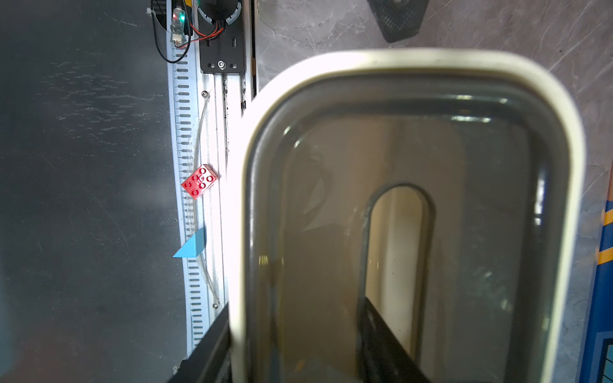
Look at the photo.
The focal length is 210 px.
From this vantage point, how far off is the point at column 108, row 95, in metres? roughly 0.344 m
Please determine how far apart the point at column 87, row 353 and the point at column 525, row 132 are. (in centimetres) roughly 63.3 cm
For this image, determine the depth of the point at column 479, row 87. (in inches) roughly 2.5 in
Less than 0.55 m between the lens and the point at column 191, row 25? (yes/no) yes
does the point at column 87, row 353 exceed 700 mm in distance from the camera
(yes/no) no
